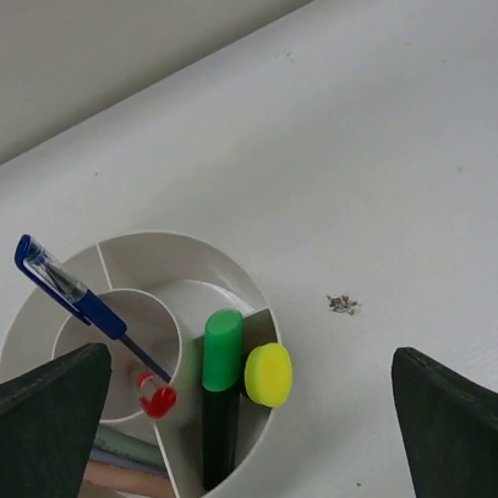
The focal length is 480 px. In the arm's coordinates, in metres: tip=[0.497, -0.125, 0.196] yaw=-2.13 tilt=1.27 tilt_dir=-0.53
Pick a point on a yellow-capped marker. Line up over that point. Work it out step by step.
Yellow-capped marker: pixel (268, 364)
Where the gripper would land: (263, 388)
Gap right in the image ≈ 0.002 m
Gap up in the image ≈ 0.010 m
Image right, in the arm's axes = (cos(yaw), sin(yaw)) = (cos(-2.13), sin(-2.13)) = (-0.531, -0.848)
Image up, in the arm's axes = (-sin(yaw), cos(yaw)) = (0.848, -0.531)
Move = gap right * image right + gap up * image up = 0.002 * (-0.531, -0.848) + 0.010 * (0.848, -0.531) = (0.007, -0.007) m
Target = tip + move = (0.497, -0.125) + (0.007, -0.007) = (0.504, -0.132) m
Length of the move = sqrt(0.007^2 + (-0.007)^2) = 0.010 m
Lined up before the move (within 0.02 m)? 0.010 < 0.02, so yes
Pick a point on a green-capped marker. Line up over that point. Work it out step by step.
Green-capped marker: pixel (223, 341)
Where the gripper would land: (263, 388)
Gap right in the image ≈ -0.020 m
Gap up in the image ≈ 0.025 m
Image right, in the arm's axes = (cos(yaw), sin(yaw)) = (cos(-2.13), sin(-2.13)) = (-0.531, -0.848)
Image up, in the arm's axes = (-sin(yaw), cos(yaw)) = (0.848, -0.531)
Move = gap right * image right + gap up * image up = -0.020 * (-0.531, -0.848) + 0.025 * (0.848, -0.531) = (0.032, 0.004) m
Target = tip + move = (0.497, -0.125) + (0.032, 0.004) = (0.529, -0.121) m
Length of the move = sqrt(0.032^2 + 0.004^2) = 0.032 m
Lined up before the move (within 0.02 m)? 0.032 >= 0.02, so no
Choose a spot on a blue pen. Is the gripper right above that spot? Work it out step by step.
Blue pen: pixel (34, 262)
Where the gripper would land: (263, 388)
Gap right in the image ≈ -0.091 m
Gap up in the image ≈ 0.048 m
Image right, in the arm's axes = (cos(yaw), sin(yaw)) = (cos(-2.13), sin(-2.13)) = (-0.531, -0.848)
Image up, in the arm's axes = (-sin(yaw), cos(yaw)) = (0.848, -0.531)
Move = gap right * image right + gap up * image up = -0.091 * (-0.531, -0.848) + 0.048 * (0.848, -0.531) = (0.089, 0.052) m
Target = tip + move = (0.497, -0.125) + (0.089, 0.052) = (0.586, -0.073) m
Length of the move = sqrt(0.089^2 + 0.052^2) = 0.103 m
Lined up (within 0.02 m)? 0.103 >= 0.02, so no
